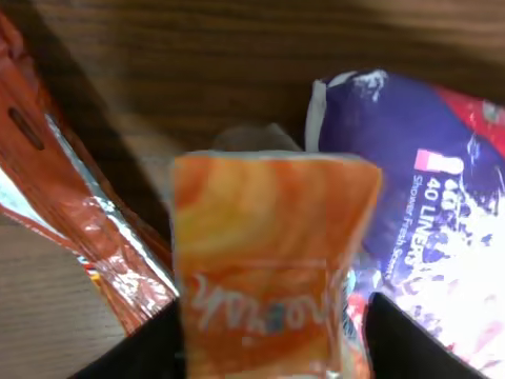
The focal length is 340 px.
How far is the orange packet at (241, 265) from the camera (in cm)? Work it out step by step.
Real span ≈ 3.9 cm
Edges: (174, 265), (349, 265)
Span in the image = 349 - 174 = 175 px
Depth = focal length × real span / span in the image = 340 × 3.9 / 175 = 7.6 cm
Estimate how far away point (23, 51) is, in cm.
10.8
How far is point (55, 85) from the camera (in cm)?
12.8
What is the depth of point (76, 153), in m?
0.115
